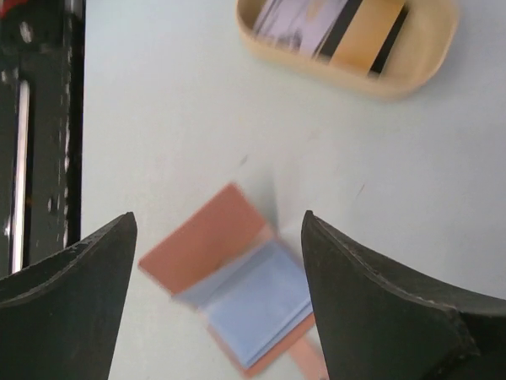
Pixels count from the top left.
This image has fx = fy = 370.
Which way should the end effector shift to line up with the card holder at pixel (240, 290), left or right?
right
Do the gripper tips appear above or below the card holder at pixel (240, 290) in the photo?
above
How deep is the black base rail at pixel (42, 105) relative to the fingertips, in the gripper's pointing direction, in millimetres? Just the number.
229
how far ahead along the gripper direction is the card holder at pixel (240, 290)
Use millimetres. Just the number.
52
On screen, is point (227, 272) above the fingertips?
no
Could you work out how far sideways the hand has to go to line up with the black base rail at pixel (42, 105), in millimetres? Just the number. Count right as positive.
-192
